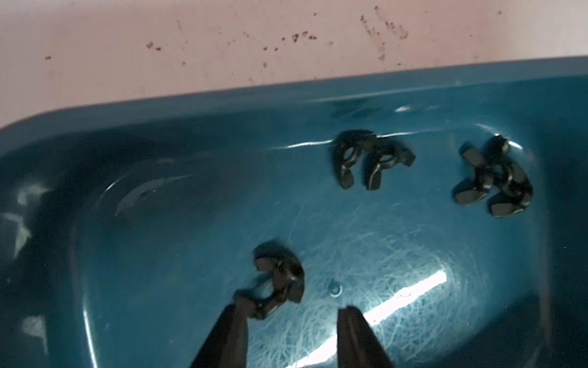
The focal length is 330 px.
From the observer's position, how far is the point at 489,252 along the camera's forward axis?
172 millimetres

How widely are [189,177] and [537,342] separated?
19.2cm

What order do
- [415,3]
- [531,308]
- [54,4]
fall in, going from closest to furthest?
[54,4] < [415,3] < [531,308]

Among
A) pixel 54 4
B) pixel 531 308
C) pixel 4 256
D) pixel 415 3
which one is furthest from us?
pixel 531 308

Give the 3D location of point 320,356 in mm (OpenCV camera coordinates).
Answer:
(12, 74, 164)

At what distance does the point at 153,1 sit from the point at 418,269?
16.9cm

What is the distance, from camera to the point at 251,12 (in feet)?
0.46

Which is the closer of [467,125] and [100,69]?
[100,69]

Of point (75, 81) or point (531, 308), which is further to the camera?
point (531, 308)

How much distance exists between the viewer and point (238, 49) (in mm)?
141

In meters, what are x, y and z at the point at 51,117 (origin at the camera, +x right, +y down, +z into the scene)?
(-0.057, -0.015, 0.075)

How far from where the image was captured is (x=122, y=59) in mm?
134

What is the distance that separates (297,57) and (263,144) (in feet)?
0.13

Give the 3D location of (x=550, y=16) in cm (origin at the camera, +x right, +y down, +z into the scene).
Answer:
(13.4, -8.2, 16.3)

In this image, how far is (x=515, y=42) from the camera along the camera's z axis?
161mm

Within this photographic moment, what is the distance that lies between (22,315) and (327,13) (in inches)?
6.28

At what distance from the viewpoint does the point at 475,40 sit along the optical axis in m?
0.16

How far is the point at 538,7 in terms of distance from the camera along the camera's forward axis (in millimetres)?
161

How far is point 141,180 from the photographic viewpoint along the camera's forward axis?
0.457 ft

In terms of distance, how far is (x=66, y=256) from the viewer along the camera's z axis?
134 millimetres

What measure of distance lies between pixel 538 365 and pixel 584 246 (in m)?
0.06

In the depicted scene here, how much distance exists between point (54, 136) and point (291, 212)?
97 mm

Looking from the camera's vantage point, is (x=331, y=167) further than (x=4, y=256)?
Yes
